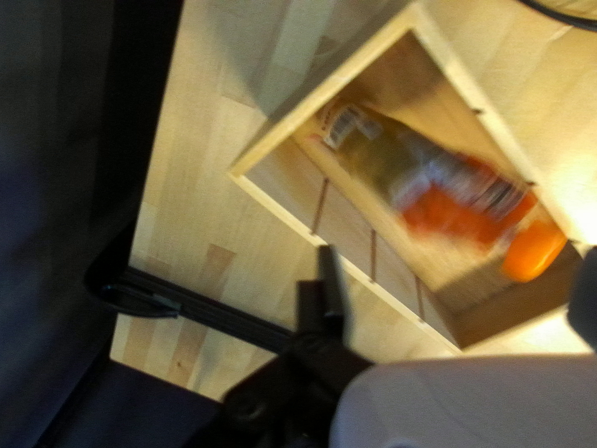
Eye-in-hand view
1. For the log: distance between pixel x=152, y=278 and pixel x=49, y=428? Measure in cm. Tell me briefly.
About 51.1 cm apart.
2. At what distance from the camera does pixel x=146, y=259 appear? Measure in cm. Answer in a sentence.
Pixel x=146, y=259 sits about 43.7 cm away.
3. How far is pixel x=439, y=298 from me, looking through this camera? Measure in cm. Tell me briefly.
Looks like 39.7 cm.
4. Depth estimate for pixel x=152, y=278, please. Measure in cm. Tell me briefly.
Estimated at 44.5 cm.
5. the depth at pixel x=67, y=385? Measure in cm. Tell me briefly.
77.3 cm from the camera.
6. camera-to-pixel x=49, y=428 minus camera-to-pixel x=329, y=123? Measure in cm. Tell me briefly.
Roughly 41.2 cm.
